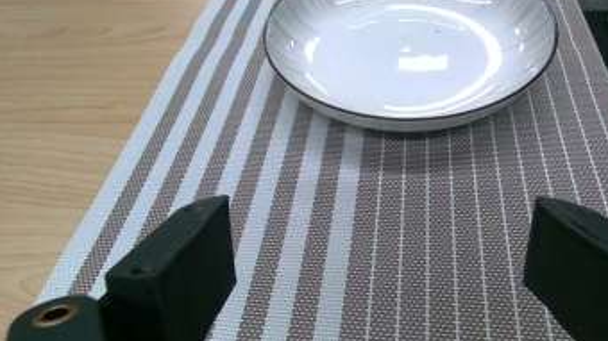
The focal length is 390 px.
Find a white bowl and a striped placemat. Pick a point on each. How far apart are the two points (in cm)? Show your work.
White bowl: pixel (408, 56), depth ~ 26.8 cm
Striped placemat: pixel (381, 216), depth ~ 20.2 cm
Difference in the image plane ~ 11.0 cm
Depth difference = 26.8 - 20.2 = 6.6 cm
Straight-line distance = sqrt(difference in the image plane**2 + depth difference**2) = sqrt(11.0**2 + 6.6**2) = 12.8 cm
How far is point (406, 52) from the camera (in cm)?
27.0
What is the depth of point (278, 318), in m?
0.175
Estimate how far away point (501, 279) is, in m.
0.178
